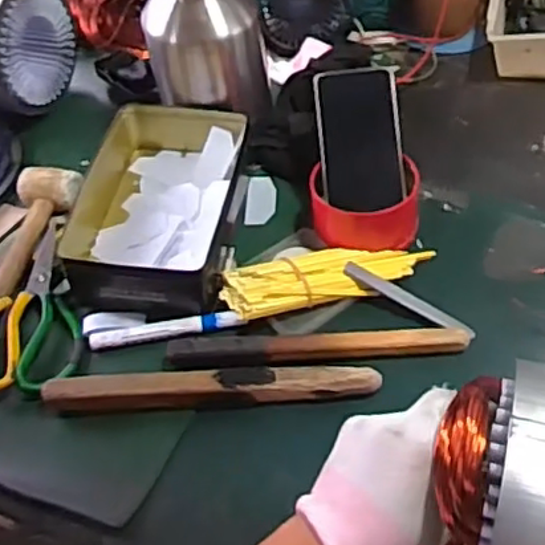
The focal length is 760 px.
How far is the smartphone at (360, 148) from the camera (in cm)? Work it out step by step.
Edge pixels: (354, 68), (369, 212)
Actual size parallel to the image plane ≈ 13.9 cm
Size in pixels = √((369 - 354)² + (212 - 68)²) = 145 px
Distance from the camera = focal length · actual size / size in pixels = 760 · 13.9 / 145 = 72.9 cm
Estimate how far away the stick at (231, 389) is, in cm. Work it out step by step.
Edge pixels: (40, 397), (381, 380)
Actual size parallel to the image plane ≈ 28.6 cm
Size in pixels = √((381 - 40)² + (397 - 380)²) = 341 px
Distance from the camera = focal length · actual size / size in pixels = 760 · 28.6 / 341 = 63.7 cm
